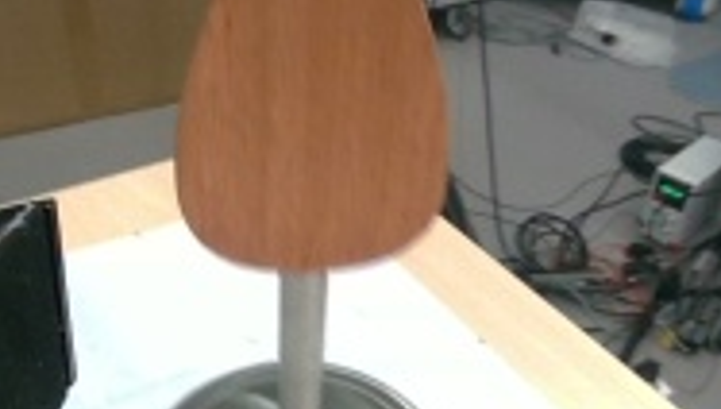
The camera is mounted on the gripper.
> How far away from the viewer does the spatula at [310, 75] sit? No need to be exact.
21cm.
> how far away is point [468, 279] from the camera in this shot
No need to be exact.
55cm.
> Is point [638, 202] nearer to the point the photo was taken from than point [264, 395]?
No.
> So how far is point [217, 395] from the spatula at [310, 75]? No need to be exact.
27cm.
